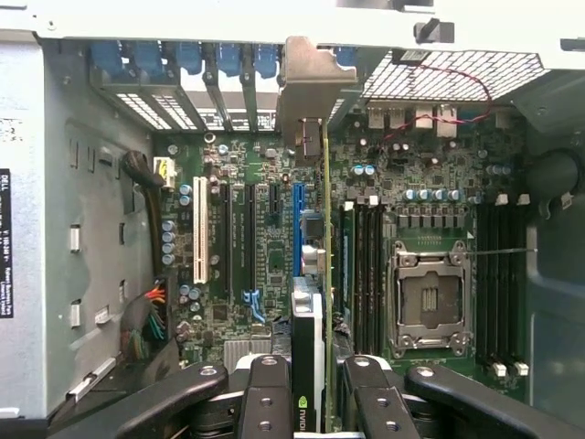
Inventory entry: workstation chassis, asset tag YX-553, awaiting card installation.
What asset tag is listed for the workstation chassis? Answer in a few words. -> Asset tag YX-553
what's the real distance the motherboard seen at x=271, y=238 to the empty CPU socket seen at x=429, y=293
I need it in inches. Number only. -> 6
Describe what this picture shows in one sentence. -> A robot gripper holds a card upright over the inside of an open desktop computer case, with a green circuit board, slots and a metal-framed socket below.
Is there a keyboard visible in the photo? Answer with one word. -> No
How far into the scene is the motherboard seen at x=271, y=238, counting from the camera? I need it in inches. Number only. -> 12
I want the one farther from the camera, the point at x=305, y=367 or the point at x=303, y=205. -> point at x=303, y=205
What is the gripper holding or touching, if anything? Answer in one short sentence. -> The gripper appears to be holding an expansion card with a metal bracket, seen edge-on between its fingers.
